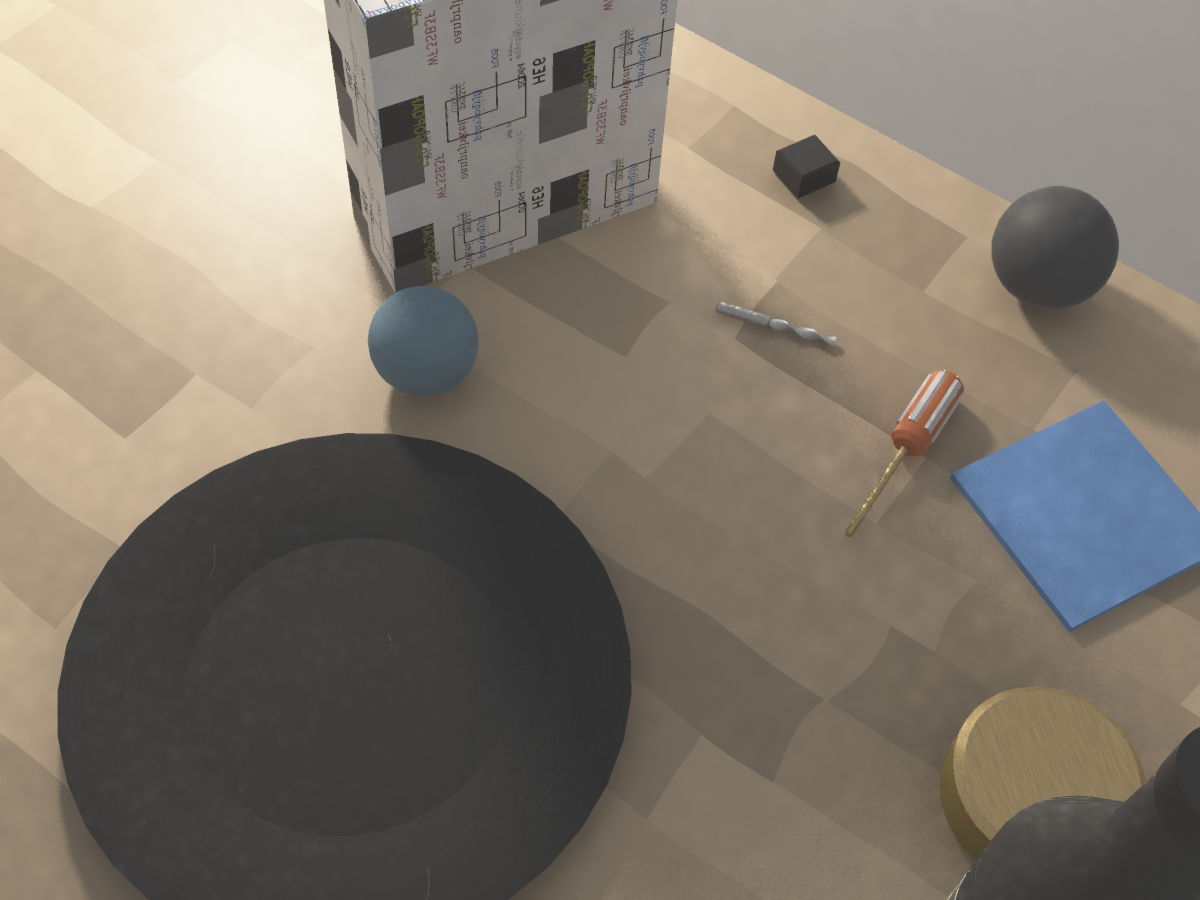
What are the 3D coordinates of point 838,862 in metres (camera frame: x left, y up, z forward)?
(-0.106, -0.183, 0.693)

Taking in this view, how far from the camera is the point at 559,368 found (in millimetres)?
834

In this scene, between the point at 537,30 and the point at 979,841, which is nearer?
the point at 979,841

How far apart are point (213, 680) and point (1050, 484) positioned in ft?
1.398

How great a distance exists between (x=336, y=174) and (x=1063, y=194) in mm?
406

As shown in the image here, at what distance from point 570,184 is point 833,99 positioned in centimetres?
51.2

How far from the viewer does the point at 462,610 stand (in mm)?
749

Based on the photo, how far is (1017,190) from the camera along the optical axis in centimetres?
123.7

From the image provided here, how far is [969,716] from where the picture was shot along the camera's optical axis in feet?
2.296

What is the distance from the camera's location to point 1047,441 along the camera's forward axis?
814 mm

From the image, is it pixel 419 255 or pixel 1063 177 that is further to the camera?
pixel 1063 177

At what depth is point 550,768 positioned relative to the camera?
0.700m

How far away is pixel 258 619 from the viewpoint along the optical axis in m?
0.742

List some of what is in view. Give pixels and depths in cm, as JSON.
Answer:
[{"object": "plate", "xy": [345, 680], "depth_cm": 72.7}, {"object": "screwdriver", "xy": [917, 428], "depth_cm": 79.8}]

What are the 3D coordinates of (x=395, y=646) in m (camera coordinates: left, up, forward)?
(0.097, -0.093, 0.737)

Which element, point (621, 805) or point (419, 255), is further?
point (419, 255)

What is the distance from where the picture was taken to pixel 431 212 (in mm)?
815

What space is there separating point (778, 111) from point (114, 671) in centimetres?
50.5
